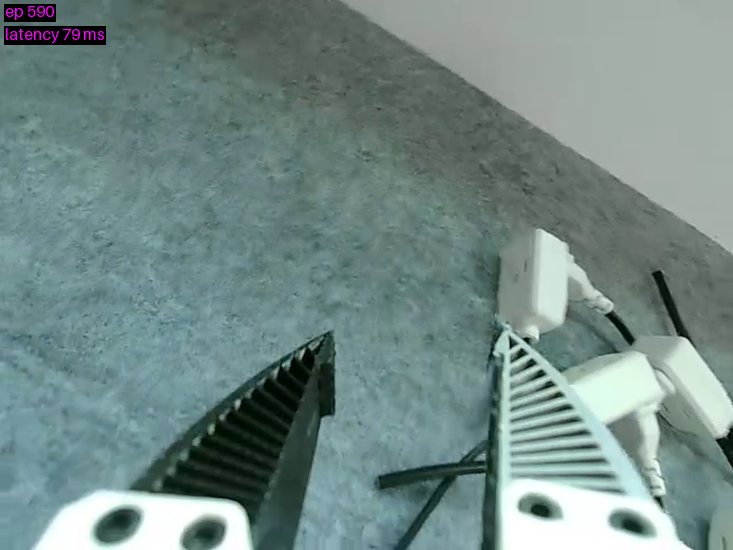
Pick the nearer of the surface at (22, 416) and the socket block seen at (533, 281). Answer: surface at (22, 416)
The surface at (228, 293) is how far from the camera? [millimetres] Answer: 226
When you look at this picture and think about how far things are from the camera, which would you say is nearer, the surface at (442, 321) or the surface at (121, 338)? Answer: surface at (121, 338)
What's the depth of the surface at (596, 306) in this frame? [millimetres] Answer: 286
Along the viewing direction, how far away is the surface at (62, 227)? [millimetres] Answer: 215
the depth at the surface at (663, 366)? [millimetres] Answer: 257
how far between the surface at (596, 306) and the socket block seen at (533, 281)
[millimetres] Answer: 56
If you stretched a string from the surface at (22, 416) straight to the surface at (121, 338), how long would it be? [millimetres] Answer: 41
